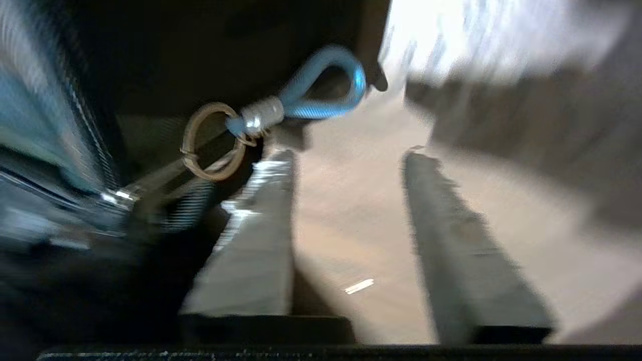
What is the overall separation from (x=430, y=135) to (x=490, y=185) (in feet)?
0.184

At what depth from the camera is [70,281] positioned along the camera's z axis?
0.305 metres

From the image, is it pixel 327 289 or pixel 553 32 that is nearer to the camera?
pixel 553 32

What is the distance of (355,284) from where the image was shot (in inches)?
14.28

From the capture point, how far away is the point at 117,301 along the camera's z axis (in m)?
0.308

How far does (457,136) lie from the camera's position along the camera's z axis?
220 millimetres

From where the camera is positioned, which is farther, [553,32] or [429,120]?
[429,120]

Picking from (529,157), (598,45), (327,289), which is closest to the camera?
(598,45)

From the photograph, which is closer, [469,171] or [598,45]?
[598,45]

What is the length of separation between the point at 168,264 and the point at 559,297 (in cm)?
36.5

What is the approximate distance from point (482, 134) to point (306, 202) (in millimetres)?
175

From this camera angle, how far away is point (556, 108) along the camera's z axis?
0.185 metres

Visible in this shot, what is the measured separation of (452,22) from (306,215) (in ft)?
0.716

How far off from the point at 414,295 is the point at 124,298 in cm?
28.5

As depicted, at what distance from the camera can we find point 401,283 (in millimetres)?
326

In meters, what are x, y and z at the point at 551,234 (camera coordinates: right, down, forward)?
(0.163, 0.037, 0.227)

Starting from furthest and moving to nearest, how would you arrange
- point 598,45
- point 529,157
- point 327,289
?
point 327,289, point 529,157, point 598,45

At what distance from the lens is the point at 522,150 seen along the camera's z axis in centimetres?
20.6

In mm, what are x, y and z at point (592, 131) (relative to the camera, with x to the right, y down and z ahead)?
(155, -29, 183)

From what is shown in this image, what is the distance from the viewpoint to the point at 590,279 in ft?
0.761

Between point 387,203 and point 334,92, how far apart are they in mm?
105

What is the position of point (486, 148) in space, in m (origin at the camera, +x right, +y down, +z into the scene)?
(0.111, -0.023, 0.216)

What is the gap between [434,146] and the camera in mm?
232
